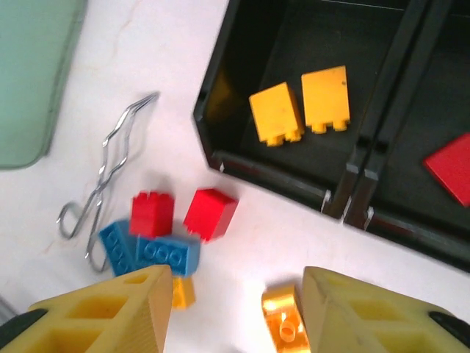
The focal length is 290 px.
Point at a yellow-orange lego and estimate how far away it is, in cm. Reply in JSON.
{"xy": [275, 108], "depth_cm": 23.2}
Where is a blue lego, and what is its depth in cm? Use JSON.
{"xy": [177, 251], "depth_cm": 28.4}
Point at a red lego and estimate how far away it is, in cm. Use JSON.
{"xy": [211, 211], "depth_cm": 25.9}
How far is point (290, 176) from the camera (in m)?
0.218
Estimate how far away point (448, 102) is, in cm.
21.0
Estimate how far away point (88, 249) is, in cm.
36.5
